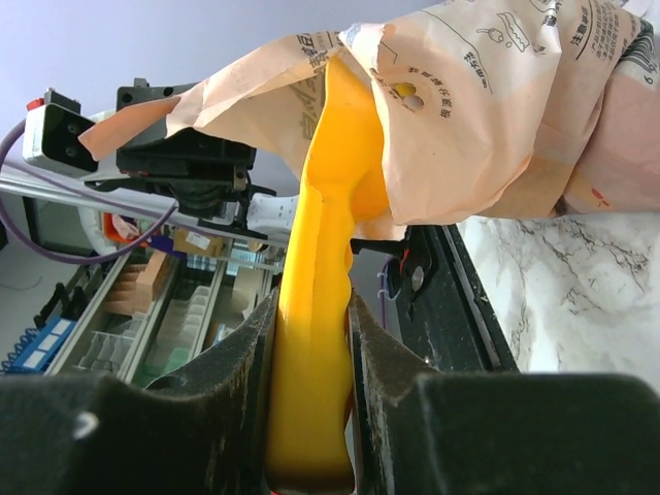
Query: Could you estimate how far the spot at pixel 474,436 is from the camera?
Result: 1.2 in
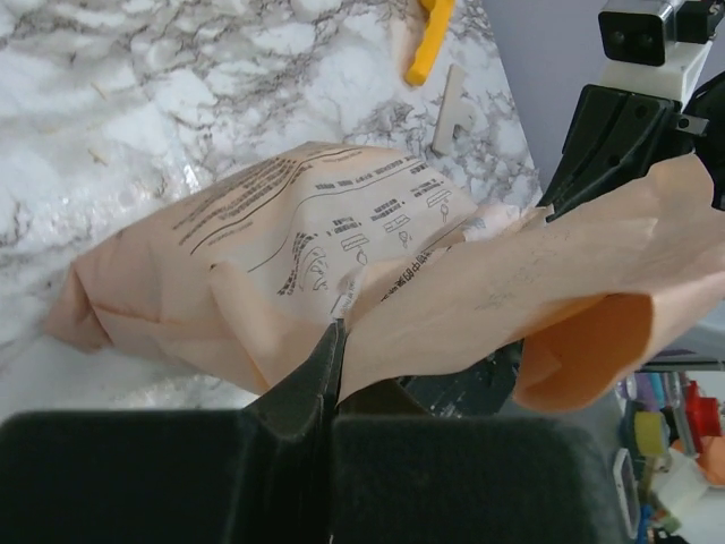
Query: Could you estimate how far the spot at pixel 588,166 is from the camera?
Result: 11.4 in
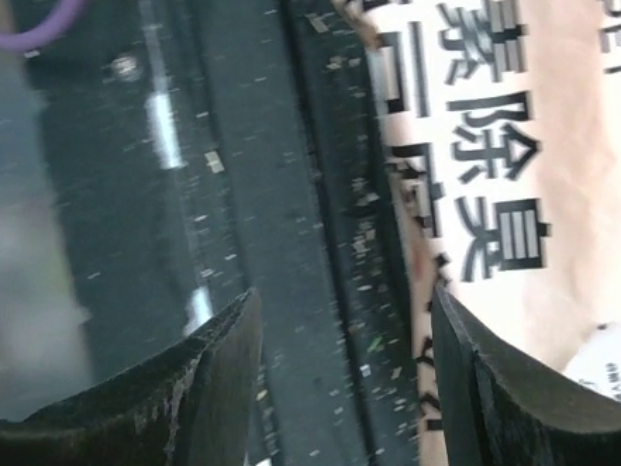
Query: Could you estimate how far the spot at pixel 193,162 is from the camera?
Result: 10.6 in
